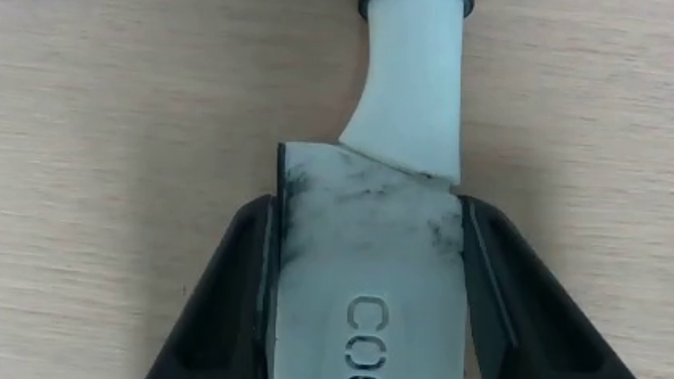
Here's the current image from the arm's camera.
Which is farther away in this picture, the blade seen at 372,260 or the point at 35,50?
point at 35,50
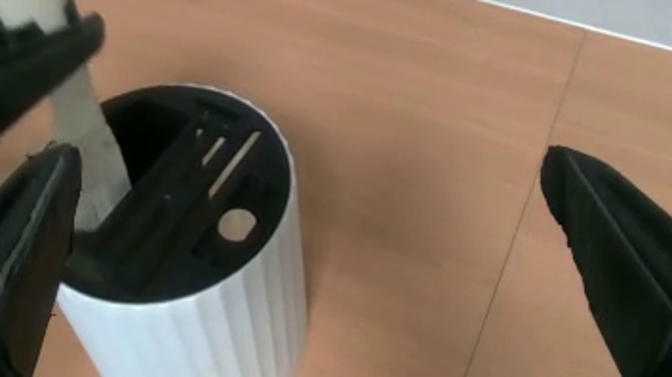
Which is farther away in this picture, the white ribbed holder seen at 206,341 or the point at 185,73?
point at 185,73
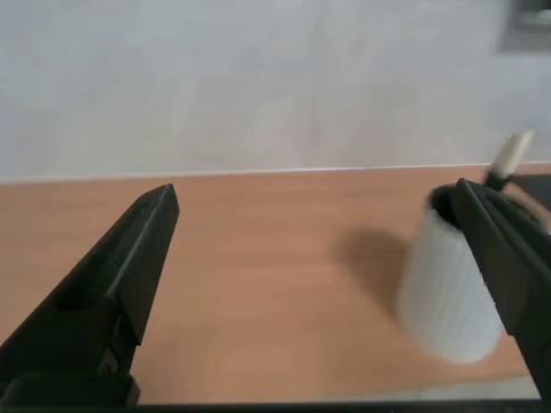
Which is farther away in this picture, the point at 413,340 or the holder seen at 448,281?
point at 413,340
